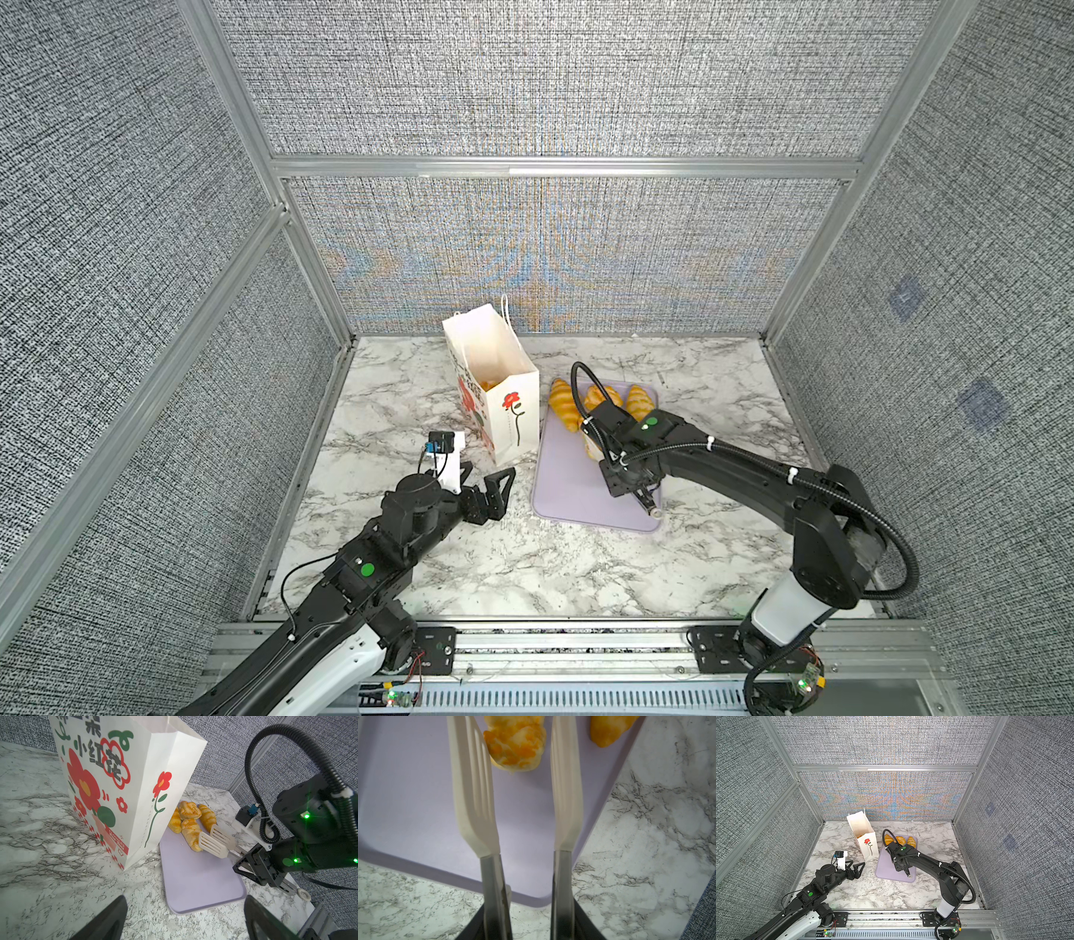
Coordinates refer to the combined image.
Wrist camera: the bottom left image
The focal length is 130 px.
Question: The spot at pixel (314,818) and the braided loaf at (190,832): distance?
A) 27.7 cm
B) 50.8 cm
Answer: A)

Question: depth of the braided loaf at (190,832)
A) 26.0 cm
B) 39.2 cm
C) 17.3 cm
D) 11.5 cm
Answer: B)

Question: Along the viewing direction, how far away is the spot at pixel (265,740)?
A) 119.0 cm
B) 41.3 cm
C) 24.3 cm
D) 70.1 cm
Answer: D)

